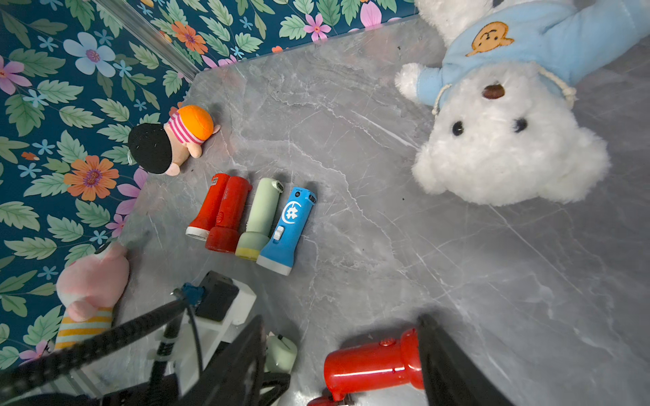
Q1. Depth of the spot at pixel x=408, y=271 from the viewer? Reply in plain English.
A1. The range from the camera to the spot at pixel x=408, y=271 is 266 mm.

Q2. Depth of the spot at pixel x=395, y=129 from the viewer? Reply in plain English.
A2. The range from the camera to the spot at pixel x=395, y=129 is 339 mm.

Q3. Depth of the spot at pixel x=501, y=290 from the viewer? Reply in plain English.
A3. The range from the camera to the spot at pixel x=501, y=290 is 226 mm.

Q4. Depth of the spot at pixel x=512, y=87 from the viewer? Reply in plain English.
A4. The range from the camera to the spot at pixel x=512, y=87 is 176 mm.

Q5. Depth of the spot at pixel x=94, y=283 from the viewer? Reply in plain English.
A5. The range from the camera to the spot at pixel x=94, y=283 is 416 mm.

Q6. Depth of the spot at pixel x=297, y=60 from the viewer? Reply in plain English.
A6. The range from the camera to the spot at pixel x=297, y=60 is 506 mm.

